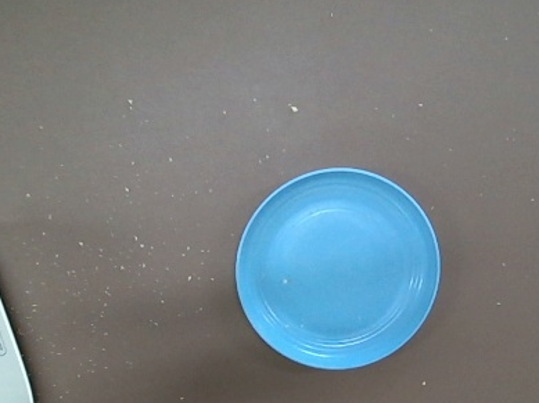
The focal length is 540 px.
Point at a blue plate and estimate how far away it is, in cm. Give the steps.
Position in the image: (338, 266)
Opposite edges: (266, 341), (410, 197)
Size in the image = sqrt((410 - 266)^2 + (341 - 197)^2) = 204 px
Physical size ≈ 19.7 cm
Depth = focal length * physical size / size in the image = 540 * 19.7 / 204 = 52.1 cm
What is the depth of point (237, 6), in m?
0.49
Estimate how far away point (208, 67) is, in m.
0.50
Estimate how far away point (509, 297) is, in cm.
55.5
